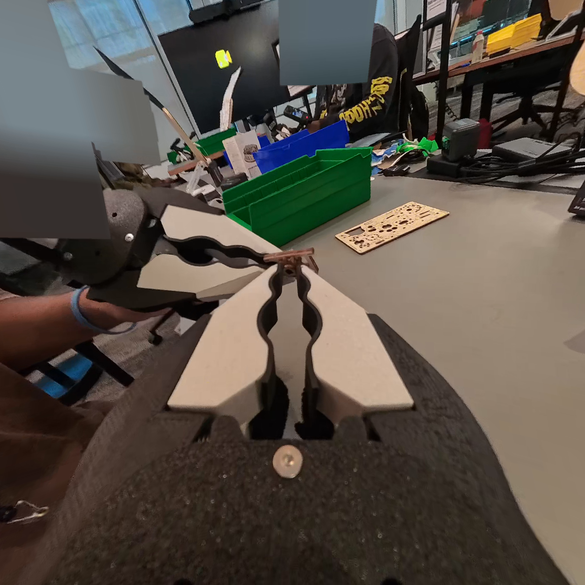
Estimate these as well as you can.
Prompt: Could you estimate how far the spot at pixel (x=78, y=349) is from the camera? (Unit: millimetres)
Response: ~577 mm

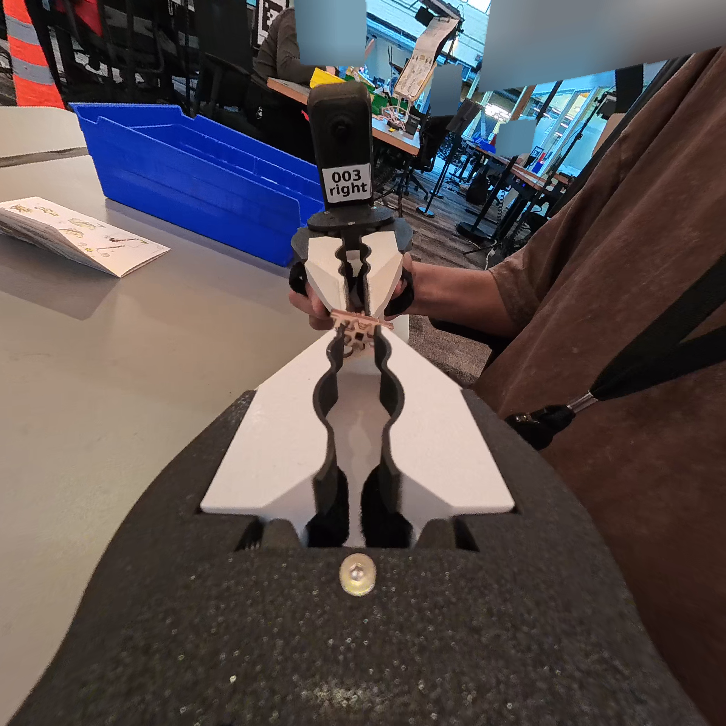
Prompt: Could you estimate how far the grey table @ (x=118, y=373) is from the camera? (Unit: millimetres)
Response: ~250 mm

